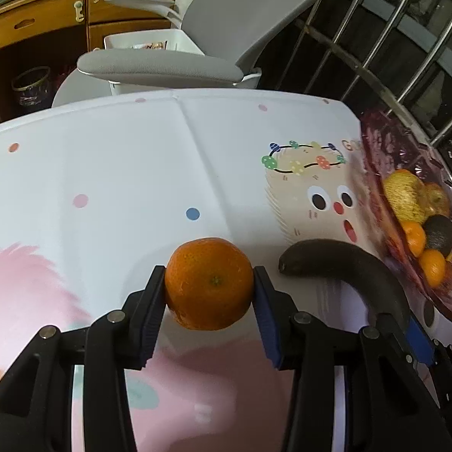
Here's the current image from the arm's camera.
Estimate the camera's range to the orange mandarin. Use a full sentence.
From where the picture was taken, the orange mandarin is about 9.6 cm away.
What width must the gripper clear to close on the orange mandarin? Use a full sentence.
The orange mandarin measures 4.0 cm across.
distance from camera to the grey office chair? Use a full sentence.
Looking through the camera, the grey office chair is about 25.3 cm away.
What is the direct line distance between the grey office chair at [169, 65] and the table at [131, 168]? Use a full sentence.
distance from the grey office chair to the table is roughly 16.3 cm
